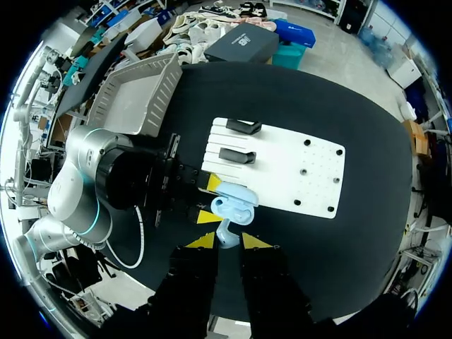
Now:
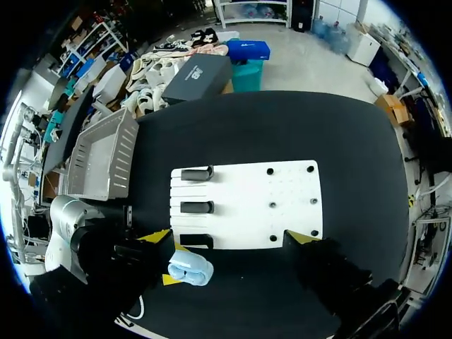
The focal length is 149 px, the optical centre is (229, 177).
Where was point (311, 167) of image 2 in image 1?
[340, 151]
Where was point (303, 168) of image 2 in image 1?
[334, 149]
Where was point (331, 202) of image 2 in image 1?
[349, 187]
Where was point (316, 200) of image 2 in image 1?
[338, 180]
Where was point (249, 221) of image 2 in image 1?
[280, 181]
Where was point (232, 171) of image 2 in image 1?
[274, 132]
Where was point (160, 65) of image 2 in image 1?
[205, 25]
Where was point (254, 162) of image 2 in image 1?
[294, 131]
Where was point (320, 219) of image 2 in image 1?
[337, 199]
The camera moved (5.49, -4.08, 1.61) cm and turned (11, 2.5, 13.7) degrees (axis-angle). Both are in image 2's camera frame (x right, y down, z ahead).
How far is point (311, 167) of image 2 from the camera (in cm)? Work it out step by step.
Same point in image 1: (340, 151)
Lens distortion: too large to triangulate
Depth ≈ 25.0 cm
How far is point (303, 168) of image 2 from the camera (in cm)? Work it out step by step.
Same point in image 1: (334, 149)
Lens distortion: too large to triangulate
Depth ≈ 25.9 cm
